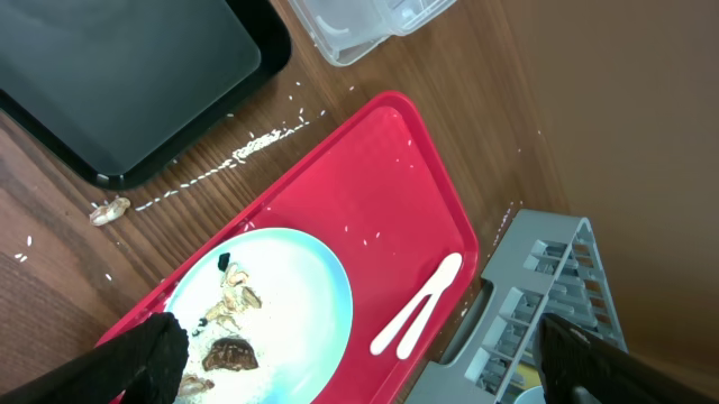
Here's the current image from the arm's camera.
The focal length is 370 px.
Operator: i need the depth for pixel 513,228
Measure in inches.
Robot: 23.5 inches.
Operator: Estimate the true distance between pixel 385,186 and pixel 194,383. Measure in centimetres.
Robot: 26.9 centimetres.
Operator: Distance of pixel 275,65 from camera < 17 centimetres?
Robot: No.
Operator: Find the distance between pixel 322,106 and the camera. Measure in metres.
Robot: 0.370 metres.
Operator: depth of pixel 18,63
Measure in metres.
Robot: 0.229 metres.
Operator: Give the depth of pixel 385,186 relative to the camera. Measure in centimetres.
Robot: 42.7 centimetres.
